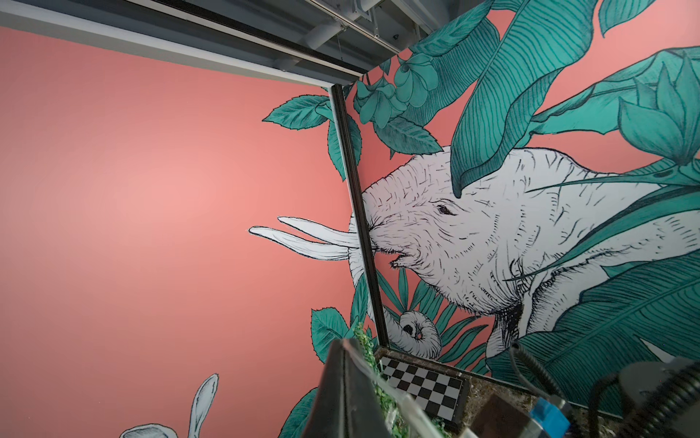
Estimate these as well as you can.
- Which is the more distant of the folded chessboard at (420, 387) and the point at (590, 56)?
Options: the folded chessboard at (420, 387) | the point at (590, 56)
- the folded chessboard at (420, 387)
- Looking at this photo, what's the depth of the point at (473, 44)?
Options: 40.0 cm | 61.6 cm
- 61.6 cm
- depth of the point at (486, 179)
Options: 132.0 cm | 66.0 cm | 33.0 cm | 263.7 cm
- 66.0 cm
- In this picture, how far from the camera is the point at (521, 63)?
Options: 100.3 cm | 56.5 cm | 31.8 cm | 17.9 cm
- 56.5 cm
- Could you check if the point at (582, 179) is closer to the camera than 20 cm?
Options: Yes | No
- No
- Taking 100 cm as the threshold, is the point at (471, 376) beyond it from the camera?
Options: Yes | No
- No
